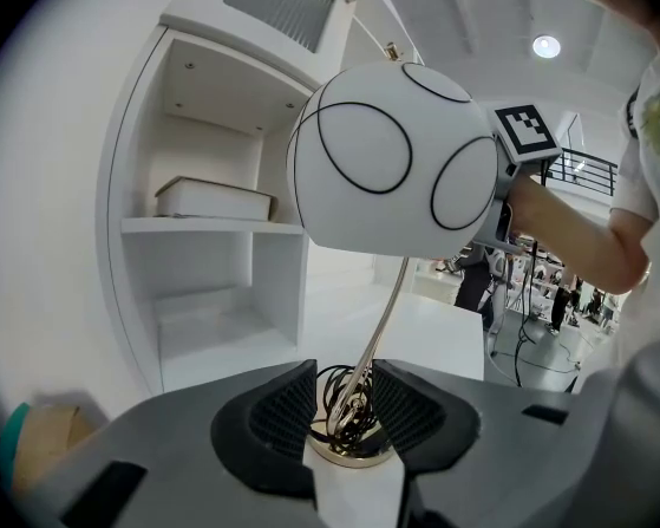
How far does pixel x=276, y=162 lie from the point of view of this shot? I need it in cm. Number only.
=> 36.3
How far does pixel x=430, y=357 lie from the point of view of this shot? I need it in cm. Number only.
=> 34.6
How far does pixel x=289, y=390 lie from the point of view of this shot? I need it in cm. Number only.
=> 6.6
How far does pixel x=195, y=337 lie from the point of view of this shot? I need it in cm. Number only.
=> 31.7
